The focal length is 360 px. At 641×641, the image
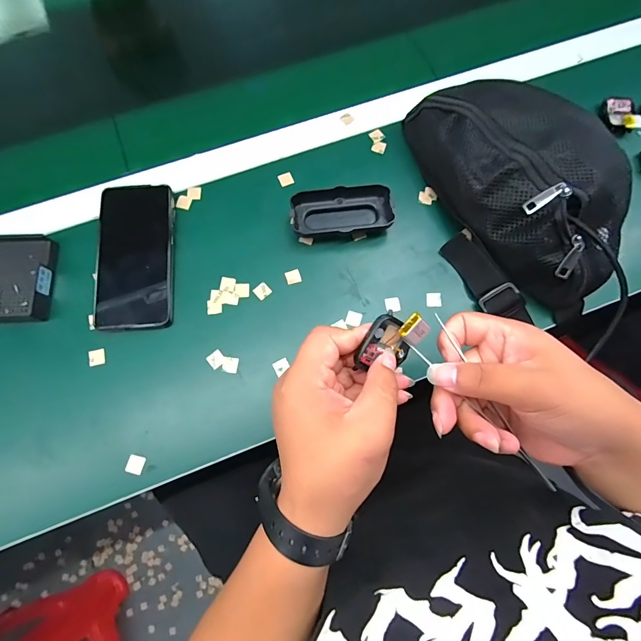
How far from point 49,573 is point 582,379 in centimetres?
130.1

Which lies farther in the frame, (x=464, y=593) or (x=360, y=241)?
(x=360, y=241)

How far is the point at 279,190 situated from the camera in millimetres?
420

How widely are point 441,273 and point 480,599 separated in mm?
289

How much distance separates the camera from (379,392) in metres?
0.231

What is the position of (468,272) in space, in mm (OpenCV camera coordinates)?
(162, -52, 391)

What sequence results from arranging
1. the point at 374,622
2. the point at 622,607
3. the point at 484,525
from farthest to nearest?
the point at 484,525 > the point at 374,622 > the point at 622,607

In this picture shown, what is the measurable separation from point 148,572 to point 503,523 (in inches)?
40.98

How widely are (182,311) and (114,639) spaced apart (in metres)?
0.946

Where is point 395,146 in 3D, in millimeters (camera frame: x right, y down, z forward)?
(91, -213, 437)

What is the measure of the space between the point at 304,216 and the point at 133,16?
0.872 metres

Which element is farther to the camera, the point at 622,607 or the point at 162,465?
the point at 162,465

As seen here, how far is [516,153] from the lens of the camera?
1.129 ft

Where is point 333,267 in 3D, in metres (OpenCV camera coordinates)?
(0.014, -0.059, 0.398)

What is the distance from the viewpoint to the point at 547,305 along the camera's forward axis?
1.238ft

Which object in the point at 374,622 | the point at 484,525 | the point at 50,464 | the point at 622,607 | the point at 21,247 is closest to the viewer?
the point at 622,607

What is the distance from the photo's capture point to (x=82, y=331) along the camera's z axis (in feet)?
1.227

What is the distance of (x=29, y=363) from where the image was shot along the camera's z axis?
0.365 metres

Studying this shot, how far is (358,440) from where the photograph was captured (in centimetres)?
21.6

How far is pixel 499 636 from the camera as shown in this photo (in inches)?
7.45

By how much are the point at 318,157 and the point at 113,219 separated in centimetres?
24.3

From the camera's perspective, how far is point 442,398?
24.8 centimetres
